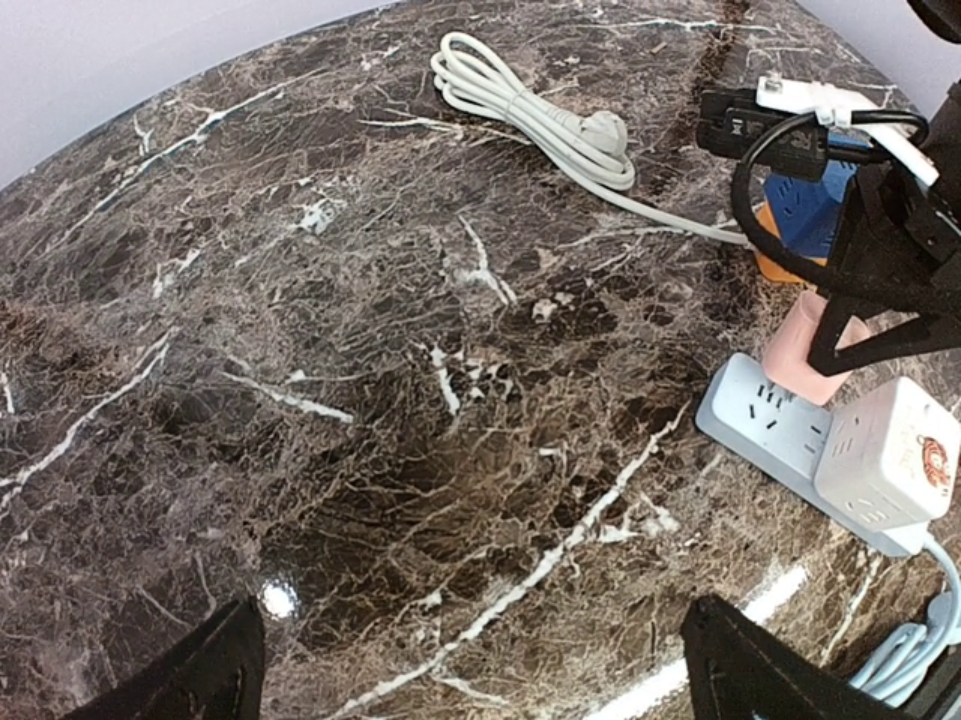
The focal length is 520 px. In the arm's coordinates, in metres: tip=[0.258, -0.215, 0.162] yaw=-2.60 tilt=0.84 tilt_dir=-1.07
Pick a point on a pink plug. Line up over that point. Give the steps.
Pink plug: pixel (786, 366)
Spot straight below the gripper: (466, 600)
Error right in the image ≈ 0.154 m
Error up in the image ≈ 0.097 m
Image right, in the arm's axes = (cos(yaw), sin(yaw)) = (cos(-2.60), sin(-2.60)) = (-0.857, -0.516)
Image up, in the arm's axes = (-sin(yaw), cos(yaw)) = (0.516, -0.857)
Move = error right * image right + error up * image up = 0.154 * (-0.857, -0.516) + 0.097 * (0.516, -0.857) = (-0.082, -0.163) m
Goal = tip + move = (0.258, -0.215) + (-0.082, -0.163) = (0.176, -0.378) m
Distance to move = sqrt((-0.082)^2 + (-0.163)^2) = 0.182 m
Lined up before the move (within 0.02 m)? 0.182 >= 0.02, so no
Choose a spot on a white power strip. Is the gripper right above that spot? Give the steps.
White power strip: pixel (753, 416)
Spot straight below the gripper: (466, 600)
Error right in the image ≈ 0.150 m
Error up in the image ≈ 0.082 m
Image right, in the arm's axes = (cos(yaw), sin(yaw)) = (cos(-2.60), sin(-2.60)) = (-0.857, -0.516)
Image up, in the arm's axes = (-sin(yaw), cos(yaw)) = (0.516, -0.857)
Move = error right * image right + error up * image up = 0.150 * (-0.857, -0.516) + 0.082 * (0.516, -0.857) = (-0.086, -0.148) m
Goal = tip + move = (0.258, -0.215) + (-0.086, -0.148) = (0.172, -0.363) m
Distance to move = sqrt((-0.086)^2 + (-0.148)^2) = 0.171 m
Lined up (within 0.02 m)? 0.171 >= 0.02, so no
